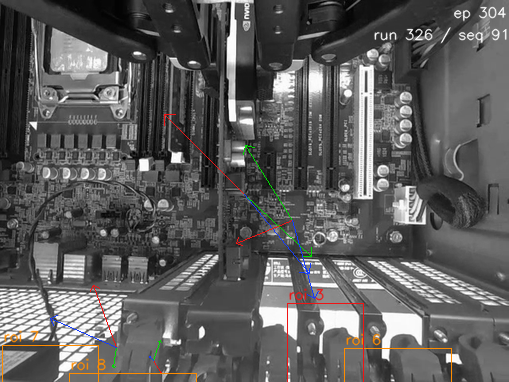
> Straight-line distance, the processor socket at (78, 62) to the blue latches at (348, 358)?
~9.6 inches
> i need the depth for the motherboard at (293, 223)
~8.4 inches
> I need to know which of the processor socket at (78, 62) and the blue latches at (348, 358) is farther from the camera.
the processor socket
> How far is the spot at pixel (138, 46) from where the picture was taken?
~3.7 inches
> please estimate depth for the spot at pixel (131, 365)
~3.6 inches
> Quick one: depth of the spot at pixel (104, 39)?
~3.5 inches
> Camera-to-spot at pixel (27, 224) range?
~8.9 inches
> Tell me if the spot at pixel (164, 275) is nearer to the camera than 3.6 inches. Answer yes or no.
no
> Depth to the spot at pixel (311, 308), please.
~4.2 inches
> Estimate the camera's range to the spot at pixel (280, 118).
~8.5 inches
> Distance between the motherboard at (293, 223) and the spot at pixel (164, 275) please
~3.8 inches
